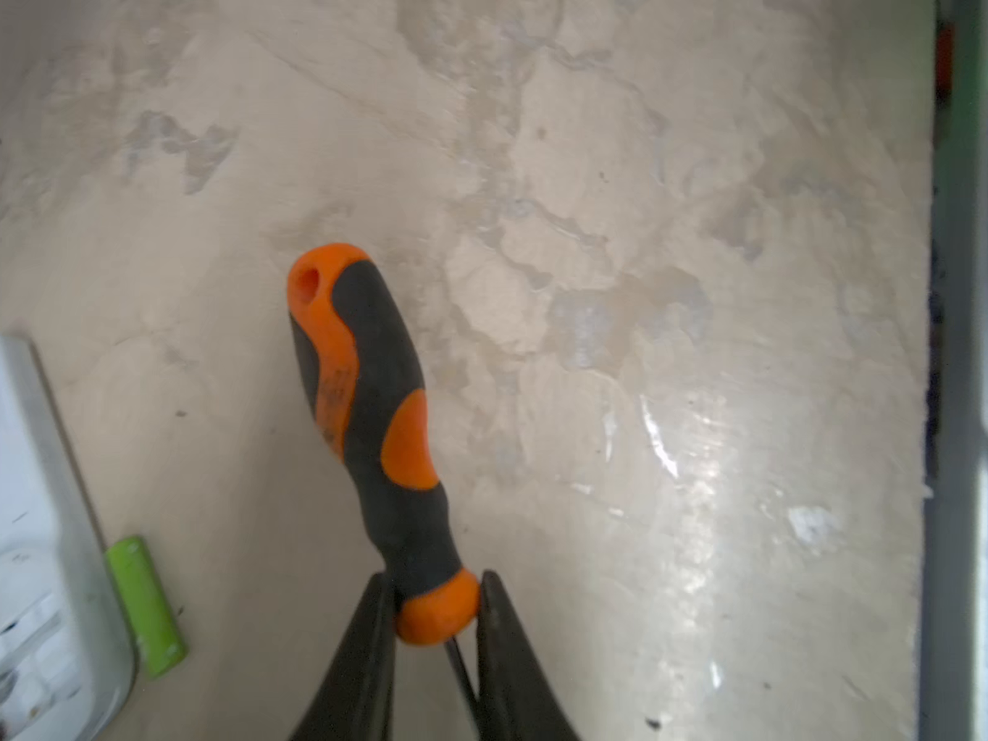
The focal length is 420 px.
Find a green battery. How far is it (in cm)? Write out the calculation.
Location: (149, 613)
Endpoints: (119, 541), (169, 668)
Span in the image = √((169 - 119)² + (668 - 541)²) = 136 px
Real span ≈ 4.2 cm
Distance from the camera = focal length · real span / span in the image = 420 · 4.2 / 136 = 13.0 cm
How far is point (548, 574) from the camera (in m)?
0.121
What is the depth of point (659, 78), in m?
0.141
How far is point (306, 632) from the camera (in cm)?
13.2
